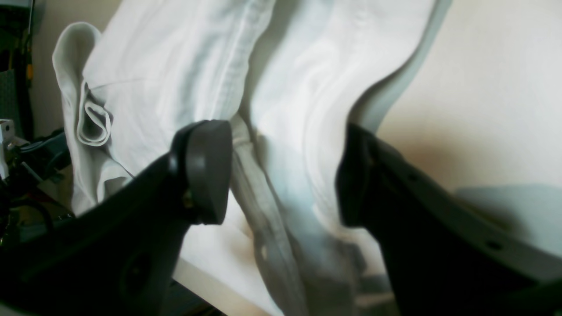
### whats closer to the camera the point at column 560, row 222 or the point at column 35, row 41
Answer in JSON.
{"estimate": "point at column 560, row 222"}

### Does the point at column 366, row 293 or the point at column 470, row 16 sit farther from the camera? Answer in JSON.
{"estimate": "point at column 366, row 293"}

### depth from camera for the point at column 557, row 82
Report lengths in centimetres. Answer in JSON.
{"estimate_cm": 6.8}

### Range to the point at column 557, row 138? Report lengths in centimetres. Answer in JSON.
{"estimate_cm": 6.9}

### Please report the distance between the lens and the point at column 498, row 131. Report lengths in centimetres. Answer in JSON.
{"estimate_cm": 7.7}

